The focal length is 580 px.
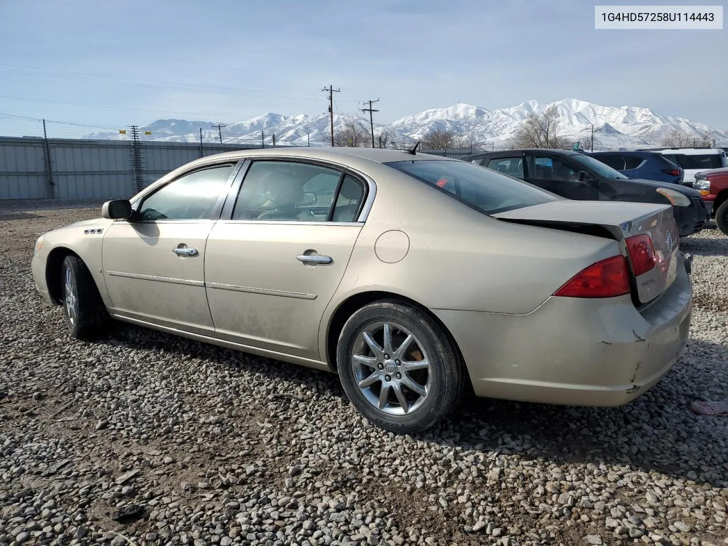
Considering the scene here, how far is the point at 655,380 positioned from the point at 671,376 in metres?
1.22

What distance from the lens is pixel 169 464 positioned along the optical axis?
9.19ft

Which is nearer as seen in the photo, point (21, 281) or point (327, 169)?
point (327, 169)

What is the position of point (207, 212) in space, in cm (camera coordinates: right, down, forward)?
(-103, -40, 383)

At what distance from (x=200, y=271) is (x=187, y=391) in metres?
0.77

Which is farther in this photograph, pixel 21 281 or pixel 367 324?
pixel 21 281

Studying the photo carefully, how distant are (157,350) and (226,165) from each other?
1587 millimetres

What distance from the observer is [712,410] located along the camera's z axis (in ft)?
10.6

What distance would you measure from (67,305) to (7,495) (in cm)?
254

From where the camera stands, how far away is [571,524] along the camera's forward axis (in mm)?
2291

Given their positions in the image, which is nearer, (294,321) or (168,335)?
(294,321)

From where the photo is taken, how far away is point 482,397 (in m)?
3.39

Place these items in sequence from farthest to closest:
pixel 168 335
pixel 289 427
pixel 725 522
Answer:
pixel 168 335
pixel 289 427
pixel 725 522

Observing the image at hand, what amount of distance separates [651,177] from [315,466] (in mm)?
10592

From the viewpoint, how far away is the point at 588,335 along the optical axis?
247cm

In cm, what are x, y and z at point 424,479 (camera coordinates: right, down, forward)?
(27, 93, 264)

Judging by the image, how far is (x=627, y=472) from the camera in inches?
104

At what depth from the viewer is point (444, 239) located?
9.22 ft

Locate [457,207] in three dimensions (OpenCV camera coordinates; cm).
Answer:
(47, -33, 292)

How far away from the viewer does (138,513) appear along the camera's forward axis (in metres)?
2.42

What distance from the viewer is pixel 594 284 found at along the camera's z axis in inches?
97.5

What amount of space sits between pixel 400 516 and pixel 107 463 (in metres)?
1.46

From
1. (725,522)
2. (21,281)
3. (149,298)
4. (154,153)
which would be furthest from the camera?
(154,153)
